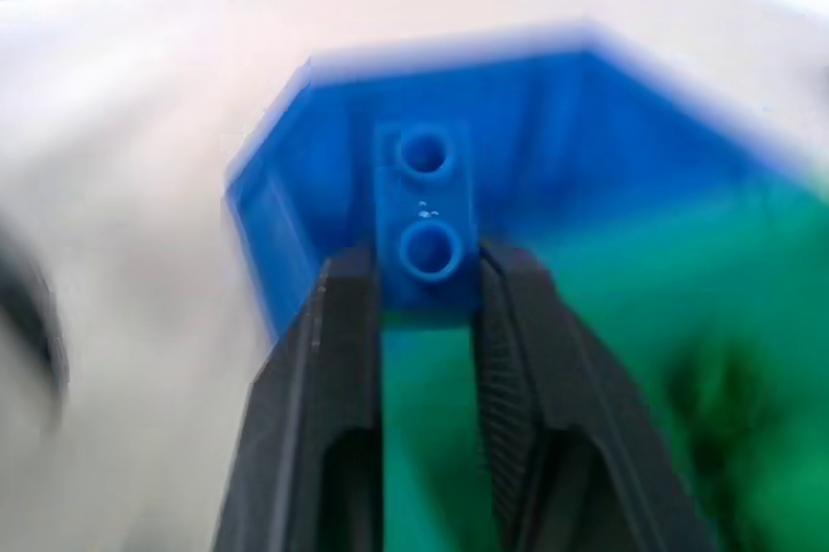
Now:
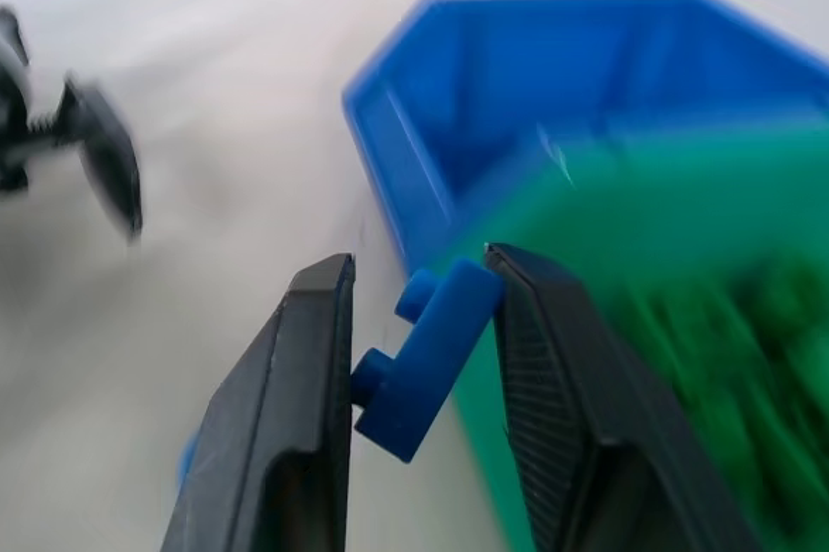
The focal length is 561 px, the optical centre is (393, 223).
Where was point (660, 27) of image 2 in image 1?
[563, 82]
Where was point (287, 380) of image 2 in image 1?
on the gripper
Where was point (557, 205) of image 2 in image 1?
hidden
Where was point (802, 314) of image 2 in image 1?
[735, 408]
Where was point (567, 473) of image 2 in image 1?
on the gripper
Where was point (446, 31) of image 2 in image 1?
[333, 108]
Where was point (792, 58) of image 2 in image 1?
[698, 119]
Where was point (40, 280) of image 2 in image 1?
out of view
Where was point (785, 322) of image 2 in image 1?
[719, 419]
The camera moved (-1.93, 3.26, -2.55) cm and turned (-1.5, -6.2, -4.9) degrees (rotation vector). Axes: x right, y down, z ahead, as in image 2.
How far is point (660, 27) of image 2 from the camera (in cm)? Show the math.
Same point in image 1: (563, 82)
Lens distortion: small
Corrected for the turn = (563, 82) rotated by (1.5, 6.2, 4.9) degrees = (646, 79)
Disparity in y = 79 − 27 = 52 px
Pixels from centre = 79 − 223 = -144 px
Depth = (focal length × move down − pixels from centre × move ahead) ÷ disparity = (561 × 3.26 − (-144) × (-2.55)) ÷ 52 = (1828.86 − 367.2) ÷ 52 = 1461.66 ÷ 52 = 28.1 cm
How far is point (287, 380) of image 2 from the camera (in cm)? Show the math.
Same point in image 1: it moves with the camera, so can't triangulate
Depth by eye ≈ 6.4 cm
